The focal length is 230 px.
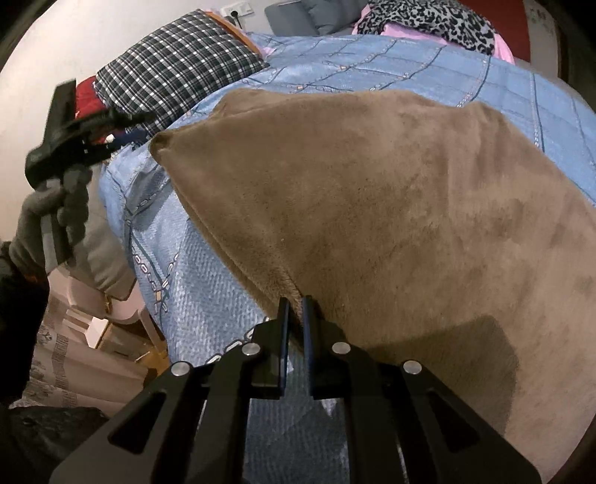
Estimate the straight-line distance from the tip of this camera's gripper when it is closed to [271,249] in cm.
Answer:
3.9

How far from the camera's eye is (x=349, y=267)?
4.79 inches

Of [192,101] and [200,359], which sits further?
[192,101]

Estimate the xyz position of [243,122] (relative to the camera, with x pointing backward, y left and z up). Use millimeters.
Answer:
(-211, 54, 130)

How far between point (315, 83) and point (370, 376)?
441mm

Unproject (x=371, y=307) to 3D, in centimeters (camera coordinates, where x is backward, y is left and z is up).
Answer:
(-10.7, -3.8, -3.1)

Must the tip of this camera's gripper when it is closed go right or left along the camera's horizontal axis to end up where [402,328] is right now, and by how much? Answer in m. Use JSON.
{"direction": "right", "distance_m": 0.051}

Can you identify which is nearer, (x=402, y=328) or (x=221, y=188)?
(x=402, y=328)

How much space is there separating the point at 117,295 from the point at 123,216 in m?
0.657

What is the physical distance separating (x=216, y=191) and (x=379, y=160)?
13.0 cm

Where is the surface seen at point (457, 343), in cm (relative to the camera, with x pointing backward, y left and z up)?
(-8.2, -7.8, -4.7)

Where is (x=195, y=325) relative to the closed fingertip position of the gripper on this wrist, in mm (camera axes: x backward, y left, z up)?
(-6, 67, -16)

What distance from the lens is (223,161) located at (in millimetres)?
195

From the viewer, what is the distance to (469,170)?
0.389 feet

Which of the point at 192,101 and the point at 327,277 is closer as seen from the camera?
the point at 327,277

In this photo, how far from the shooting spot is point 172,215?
8.87 inches

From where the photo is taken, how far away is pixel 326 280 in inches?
4.81

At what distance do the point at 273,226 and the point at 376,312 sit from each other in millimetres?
83

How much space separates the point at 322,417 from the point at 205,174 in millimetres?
207

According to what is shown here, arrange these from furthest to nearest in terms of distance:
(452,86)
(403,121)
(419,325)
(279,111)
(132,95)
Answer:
(132,95) → (452,86) → (279,111) → (403,121) → (419,325)

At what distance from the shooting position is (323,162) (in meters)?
0.168

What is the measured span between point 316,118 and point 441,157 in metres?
0.114

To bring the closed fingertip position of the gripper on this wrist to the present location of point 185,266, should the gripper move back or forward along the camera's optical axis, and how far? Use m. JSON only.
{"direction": "forward", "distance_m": 0.034}

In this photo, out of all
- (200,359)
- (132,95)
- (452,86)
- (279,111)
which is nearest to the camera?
(200,359)

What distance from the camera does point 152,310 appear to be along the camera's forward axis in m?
0.199

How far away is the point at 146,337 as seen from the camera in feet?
2.599

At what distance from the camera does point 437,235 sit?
0.367 feet
